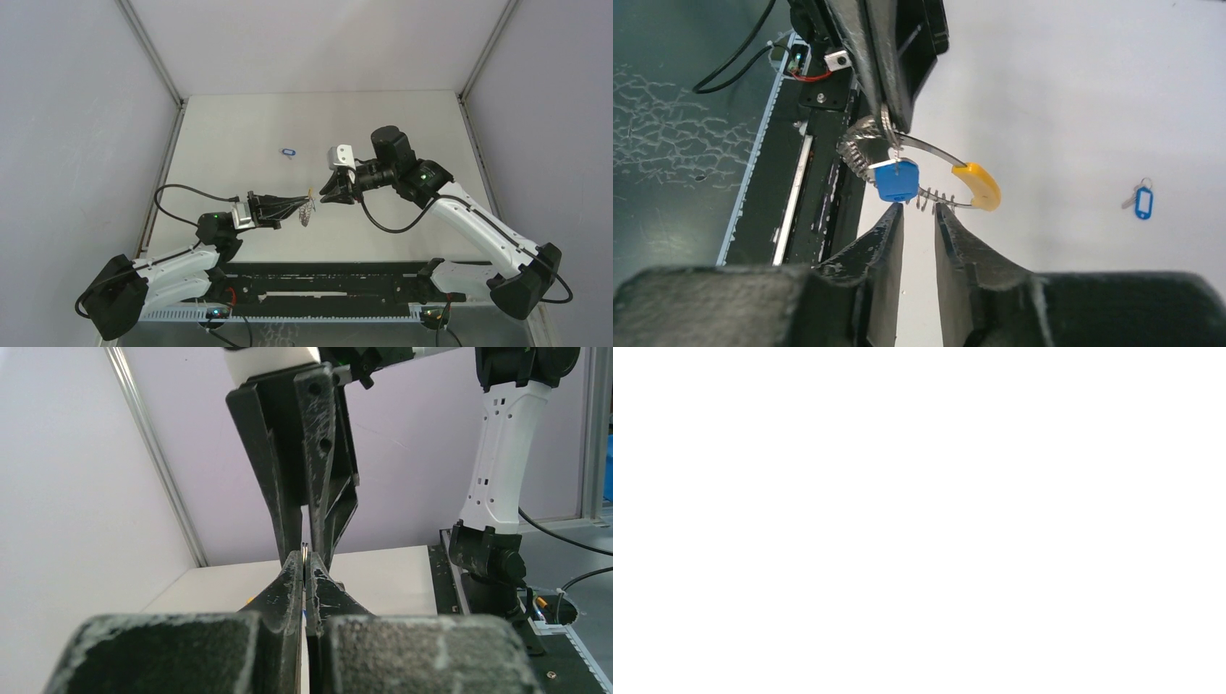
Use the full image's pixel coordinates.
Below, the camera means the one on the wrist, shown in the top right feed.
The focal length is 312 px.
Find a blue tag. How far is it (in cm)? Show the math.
Pixel: (897, 182)
Endpoints: (875, 185), (919, 175)
Size in pixels = sqrt((919 - 875)**2 + (185 - 175)**2) = 45 px
Actual size ~ 2.3 cm
Depth = focal length * actual size / size in pixels = 312 * 2.3 / 45 = 15.9 cm
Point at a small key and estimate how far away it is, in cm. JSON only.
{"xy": [1143, 202], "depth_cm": 44.2}
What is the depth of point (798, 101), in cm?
46.9
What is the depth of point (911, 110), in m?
0.149
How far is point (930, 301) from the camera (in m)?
0.386
